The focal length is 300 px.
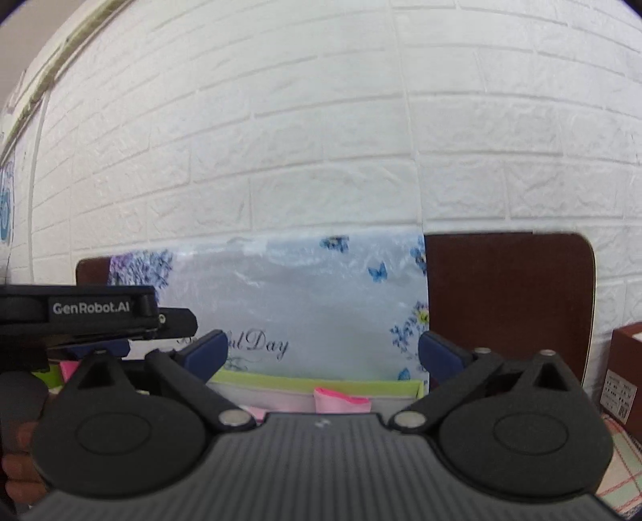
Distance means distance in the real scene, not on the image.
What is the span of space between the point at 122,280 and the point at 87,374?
0.428 meters

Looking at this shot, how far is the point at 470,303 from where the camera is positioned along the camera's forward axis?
279mm

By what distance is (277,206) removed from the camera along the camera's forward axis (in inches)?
14.00

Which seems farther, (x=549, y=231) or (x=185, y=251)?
(x=185, y=251)

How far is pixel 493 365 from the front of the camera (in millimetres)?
75

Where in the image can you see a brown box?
[621, 372]

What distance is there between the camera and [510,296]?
0.877 ft

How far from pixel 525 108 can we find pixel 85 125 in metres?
0.833

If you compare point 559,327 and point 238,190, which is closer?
point 559,327

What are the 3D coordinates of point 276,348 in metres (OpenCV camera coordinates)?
(-0.053, 0.104, 0.335)

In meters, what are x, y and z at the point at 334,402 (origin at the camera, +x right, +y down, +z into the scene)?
(0.013, 0.149, 0.284)

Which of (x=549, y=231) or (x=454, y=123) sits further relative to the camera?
(x=454, y=123)

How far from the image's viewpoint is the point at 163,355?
8.1 cm

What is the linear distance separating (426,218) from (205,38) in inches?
18.12

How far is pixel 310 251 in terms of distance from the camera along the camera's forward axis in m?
0.322

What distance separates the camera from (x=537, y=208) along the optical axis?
27.4 centimetres

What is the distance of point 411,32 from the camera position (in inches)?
11.65

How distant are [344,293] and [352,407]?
0.124 metres
